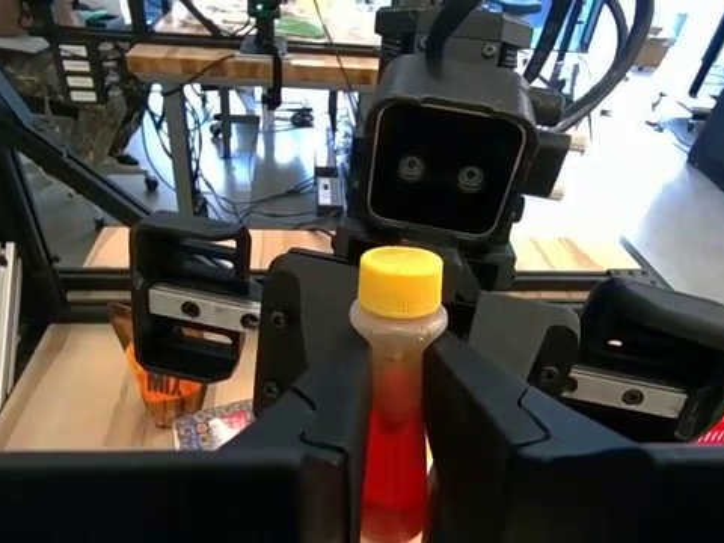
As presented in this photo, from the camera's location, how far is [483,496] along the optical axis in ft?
0.230

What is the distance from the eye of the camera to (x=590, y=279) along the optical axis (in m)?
0.648

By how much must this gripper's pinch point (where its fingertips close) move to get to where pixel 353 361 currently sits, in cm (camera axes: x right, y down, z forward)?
(-1.1, -0.2, -2.3)

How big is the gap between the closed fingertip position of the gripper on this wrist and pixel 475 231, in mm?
62

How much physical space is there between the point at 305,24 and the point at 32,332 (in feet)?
4.484

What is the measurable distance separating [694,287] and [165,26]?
2365 mm

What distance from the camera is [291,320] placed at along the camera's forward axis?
0.137m

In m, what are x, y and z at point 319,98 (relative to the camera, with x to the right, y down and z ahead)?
(-0.257, -1.030, 2.925)

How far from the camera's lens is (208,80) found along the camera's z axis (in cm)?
139.2

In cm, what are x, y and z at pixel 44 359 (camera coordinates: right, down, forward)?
(-31.8, 8.8, 48.7)

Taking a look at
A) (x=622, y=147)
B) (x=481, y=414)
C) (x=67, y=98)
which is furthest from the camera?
(x=622, y=147)

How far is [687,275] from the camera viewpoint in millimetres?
2278

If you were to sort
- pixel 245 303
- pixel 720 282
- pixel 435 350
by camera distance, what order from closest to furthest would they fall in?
1. pixel 435 350
2. pixel 245 303
3. pixel 720 282

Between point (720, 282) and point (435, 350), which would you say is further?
point (720, 282)

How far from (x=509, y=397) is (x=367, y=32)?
168.0cm

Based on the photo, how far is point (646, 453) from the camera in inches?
1.46

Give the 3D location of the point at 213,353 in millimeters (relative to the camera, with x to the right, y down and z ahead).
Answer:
(-53, 29, 176)

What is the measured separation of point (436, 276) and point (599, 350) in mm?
88

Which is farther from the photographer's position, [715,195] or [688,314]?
[715,195]

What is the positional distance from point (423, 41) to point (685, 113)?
453.7 centimetres

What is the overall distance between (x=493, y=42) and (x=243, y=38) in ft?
4.801

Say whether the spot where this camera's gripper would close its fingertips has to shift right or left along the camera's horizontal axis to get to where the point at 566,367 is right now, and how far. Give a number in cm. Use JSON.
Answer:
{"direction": "right", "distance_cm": 4.6}

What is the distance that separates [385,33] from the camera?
200mm

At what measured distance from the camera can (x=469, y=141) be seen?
14.2 cm

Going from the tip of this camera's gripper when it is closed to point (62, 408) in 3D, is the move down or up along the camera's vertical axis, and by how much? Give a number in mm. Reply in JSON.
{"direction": "down", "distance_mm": 107}

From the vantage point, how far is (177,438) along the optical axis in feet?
1.252

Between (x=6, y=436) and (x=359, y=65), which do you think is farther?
(x=359, y=65)
